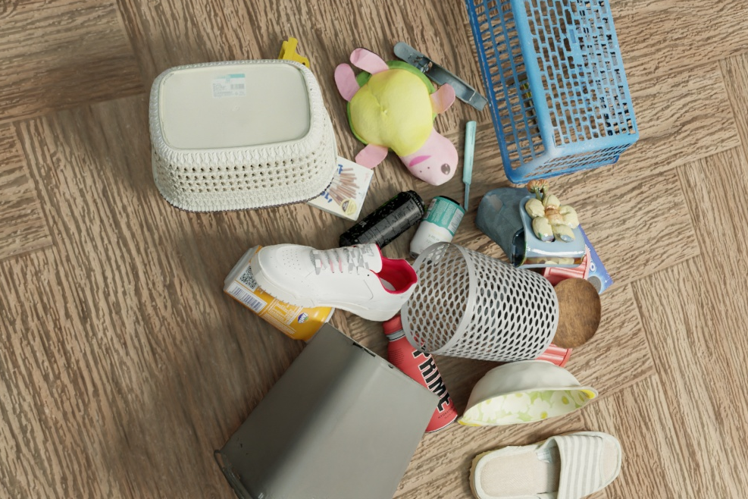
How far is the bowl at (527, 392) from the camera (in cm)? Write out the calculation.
Edge pixels: (466, 405), (597, 392)
Real size ≈ 19.8 cm
Size in the image = √((597 − 466)² + (405 − 392)²) = 132 px
Focal length ≈ 700 px
Depth = focal length × real size ÷ size in the image = 700 × 19.8 ÷ 132 = 105.0 cm
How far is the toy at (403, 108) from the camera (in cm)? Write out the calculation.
Edge pixels: (369, 50), (369, 168)
Real size ≈ 17.6 cm
Size in the image = 168 − 50 = 118 px
Depth = focal length × real size ÷ size in the image = 700 × 17.6 ÷ 118 = 104.4 cm
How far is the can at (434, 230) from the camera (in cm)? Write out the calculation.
Edge pixels: (445, 196), (414, 258)
Real size ≈ 10.6 cm
Size in the image = √((445 − 414)² + (258 − 196)²) = 69 px
Depth = focal length × real size ÷ size in the image = 700 × 10.6 ÷ 69 = 107.5 cm
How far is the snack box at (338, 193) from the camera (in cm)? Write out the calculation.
Edge pixels: (354, 162), (331, 213)
Real size ≈ 8.3 cm
Size in the image = √((354 − 331)² + (213 − 162)²) = 56 px
Depth = focal length × real size ÷ size in the image = 700 × 8.3 ÷ 56 = 103.8 cm
